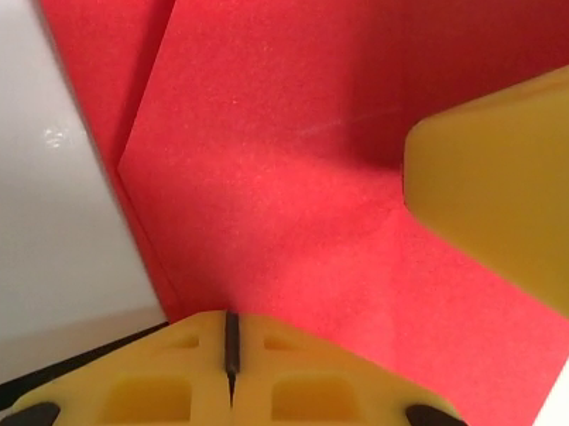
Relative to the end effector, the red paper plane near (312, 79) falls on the right.
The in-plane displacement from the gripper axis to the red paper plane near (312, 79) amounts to 1.4 centimeters right and 3.8 centimeters up.
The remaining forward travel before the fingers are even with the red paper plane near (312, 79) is 2.5 centimeters.
